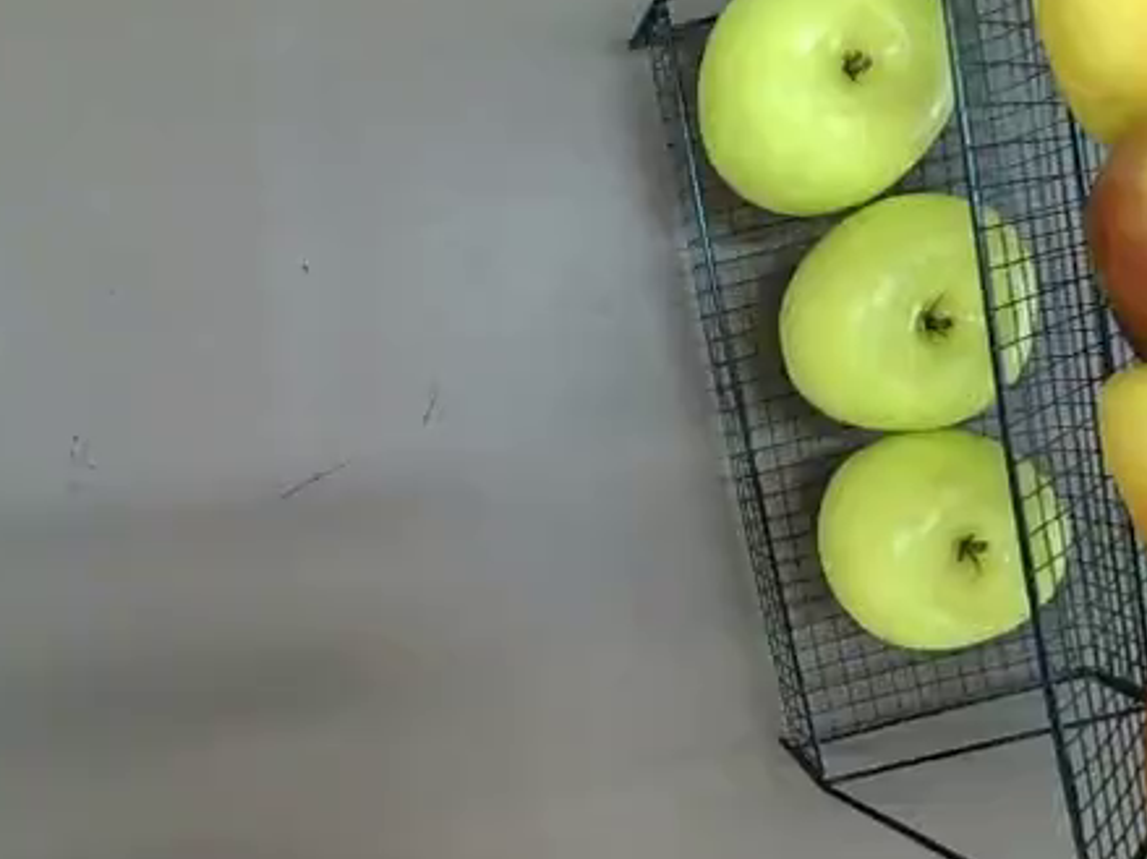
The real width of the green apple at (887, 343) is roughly 10.7 centimeters.
